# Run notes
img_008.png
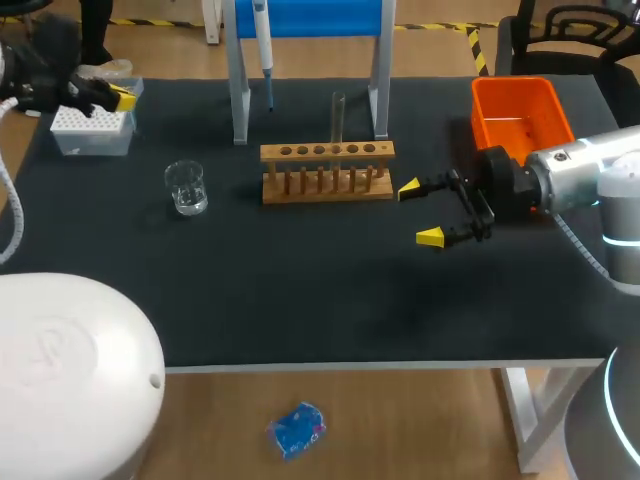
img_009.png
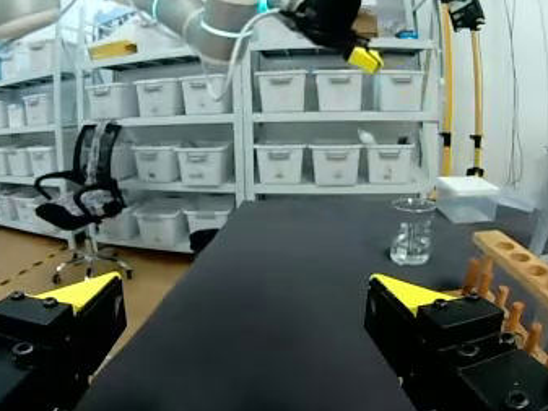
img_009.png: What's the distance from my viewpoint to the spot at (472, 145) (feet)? 7.2 ft
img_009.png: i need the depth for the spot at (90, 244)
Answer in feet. 6.5 ft
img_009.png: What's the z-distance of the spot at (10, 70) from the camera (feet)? 7.0 ft
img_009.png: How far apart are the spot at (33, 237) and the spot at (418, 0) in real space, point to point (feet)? 12.0 ft
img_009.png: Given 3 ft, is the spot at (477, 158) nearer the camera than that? nope
